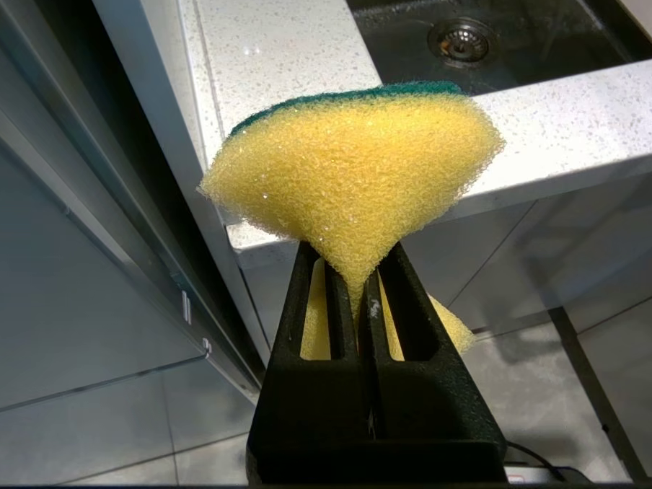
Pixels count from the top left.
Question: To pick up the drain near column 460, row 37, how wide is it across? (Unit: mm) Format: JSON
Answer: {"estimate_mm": 102}

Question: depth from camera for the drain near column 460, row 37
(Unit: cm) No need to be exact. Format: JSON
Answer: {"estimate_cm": 75}

